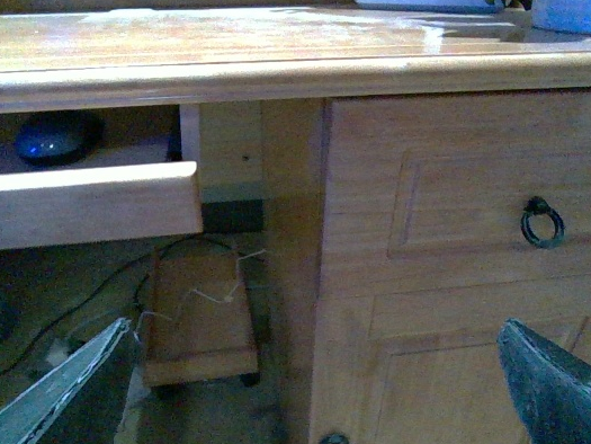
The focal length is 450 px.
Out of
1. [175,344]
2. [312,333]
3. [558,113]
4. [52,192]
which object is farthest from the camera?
[175,344]

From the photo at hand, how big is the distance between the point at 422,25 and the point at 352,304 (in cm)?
31.8

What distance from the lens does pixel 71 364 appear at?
79mm

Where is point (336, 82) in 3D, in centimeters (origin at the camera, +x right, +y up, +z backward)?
(2.9, 10.0, -32.8)

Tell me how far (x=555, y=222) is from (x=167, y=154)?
1.140 ft

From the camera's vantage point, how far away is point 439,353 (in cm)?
51.2

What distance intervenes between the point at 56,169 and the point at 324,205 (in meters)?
0.209

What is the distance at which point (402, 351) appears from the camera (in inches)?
19.67

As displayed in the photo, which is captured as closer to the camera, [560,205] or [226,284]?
[560,205]

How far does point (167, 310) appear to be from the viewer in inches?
47.01

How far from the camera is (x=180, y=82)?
0.308 metres

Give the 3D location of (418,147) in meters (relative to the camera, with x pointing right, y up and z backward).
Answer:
(0.099, 0.060, -0.368)

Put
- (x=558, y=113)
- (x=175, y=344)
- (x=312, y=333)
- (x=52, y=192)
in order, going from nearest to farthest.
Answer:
(x=52, y=192) → (x=558, y=113) → (x=312, y=333) → (x=175, y=344)

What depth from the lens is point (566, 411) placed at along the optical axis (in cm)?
8.2

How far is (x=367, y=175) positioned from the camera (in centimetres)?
37.4

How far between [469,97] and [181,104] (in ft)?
0.721

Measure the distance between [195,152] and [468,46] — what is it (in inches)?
9.46

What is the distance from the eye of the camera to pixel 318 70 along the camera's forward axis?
1.064 feet

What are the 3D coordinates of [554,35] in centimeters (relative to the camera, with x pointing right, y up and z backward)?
(24.1, 17.3, -43.0)

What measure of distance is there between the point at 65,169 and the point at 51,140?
0.024m

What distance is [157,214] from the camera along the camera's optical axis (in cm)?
31.5

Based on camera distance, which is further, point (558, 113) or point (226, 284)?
point (226, 284)

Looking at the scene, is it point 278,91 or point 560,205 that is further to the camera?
point 560,205
